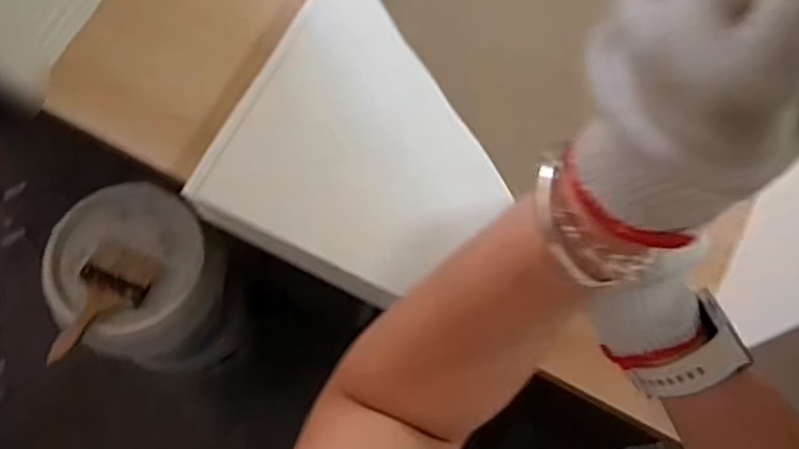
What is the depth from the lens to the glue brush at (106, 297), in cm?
104.4
